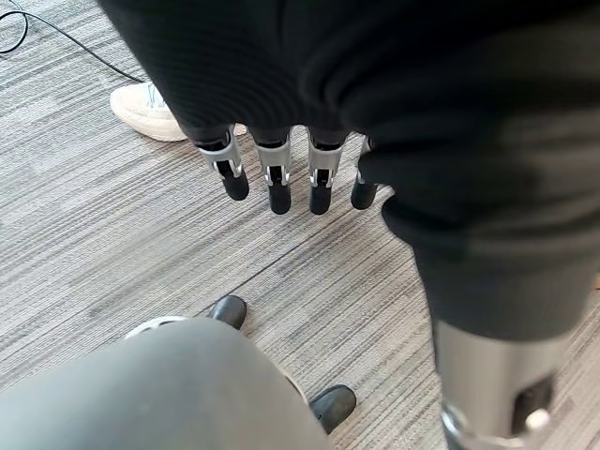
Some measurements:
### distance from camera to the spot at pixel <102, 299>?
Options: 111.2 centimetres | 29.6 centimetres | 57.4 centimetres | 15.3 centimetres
57.4 centimetres

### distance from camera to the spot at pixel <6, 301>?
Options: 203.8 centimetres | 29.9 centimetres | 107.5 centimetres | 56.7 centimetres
56.7 centimetres

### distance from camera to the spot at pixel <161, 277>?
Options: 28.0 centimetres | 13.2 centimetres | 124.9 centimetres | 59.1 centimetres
59.1 centimetres

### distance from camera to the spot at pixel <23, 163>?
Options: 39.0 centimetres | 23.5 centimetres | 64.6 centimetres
64.6 centimetres

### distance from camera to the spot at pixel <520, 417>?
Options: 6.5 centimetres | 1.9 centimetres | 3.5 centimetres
6.5 centimetres

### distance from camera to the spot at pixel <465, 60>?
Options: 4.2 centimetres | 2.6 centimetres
4.2 centimetres

